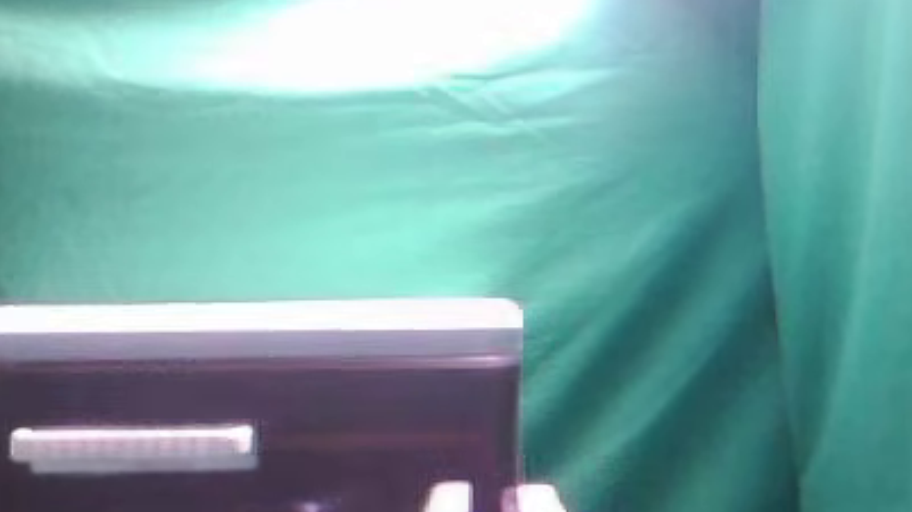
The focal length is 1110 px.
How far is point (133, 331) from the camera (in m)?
0.473
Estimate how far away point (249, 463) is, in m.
0.470
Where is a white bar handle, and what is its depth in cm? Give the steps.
Pixel: (185, 449)
Edge pixels: (10, 451), (255, 448)
Size in the image = sqrt((255 - 10)^2 + (451 - 448)^2) = 245 px
True size ≈ 10.3 cm
Distance from the camera = focal length * true size / size in the image = 1110 * 10.3 / 245 = 46.7 cm
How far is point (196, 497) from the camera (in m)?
0.470
